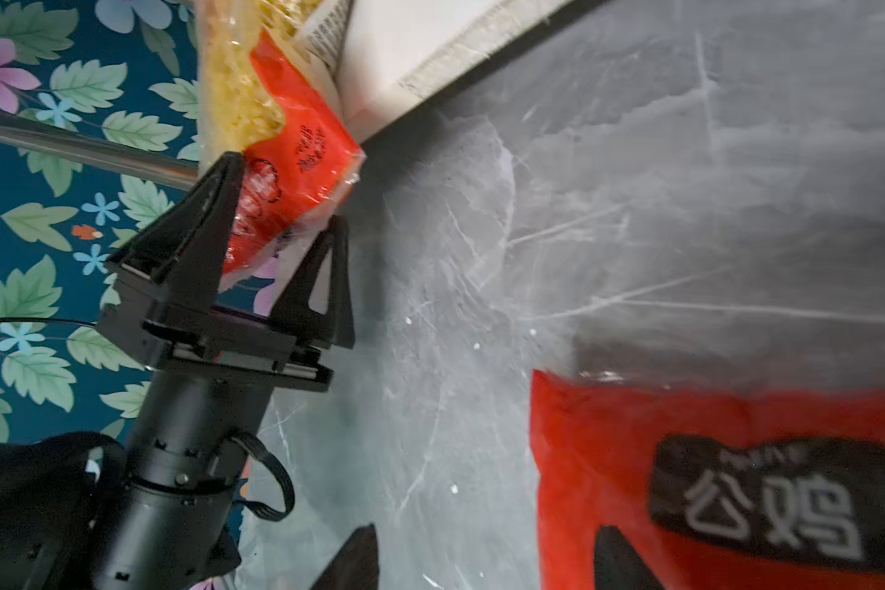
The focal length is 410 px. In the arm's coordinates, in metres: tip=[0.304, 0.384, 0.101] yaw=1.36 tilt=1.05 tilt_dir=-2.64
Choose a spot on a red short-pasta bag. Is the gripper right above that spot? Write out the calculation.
Red short-pasta bag: at (273, 81)
Where the gripper would land: (589, 517)
Error right in the picture ~ -0.105 m
Error up in the picture ~ 0.170 m
Picture right, in the arm's axes = (cos(yaw), sin(yaw)) = (cos(1.36), sin(1.36)) = (0.209, 0.978)
Picture up, in the arm's axes = (-sin(yaw), cos(yaw)) = (-0.978, 0.209)
Move = error right * picture right + error up * picture up = -0.105 * (0.209, 0.978) + 0.170 * (-0.978, 0.209) = (-0.188, -0.067) m
New position = tip + move = (0.304, 0.384) + (-0.188, -0.067) = (0.116, 0.317) m
Length of the move = sqrt((-0.188)**2 + (-0.067)**2) = 0.200 m
Lined up (within 0.02 m)? 0.200 >= 0.02, so no
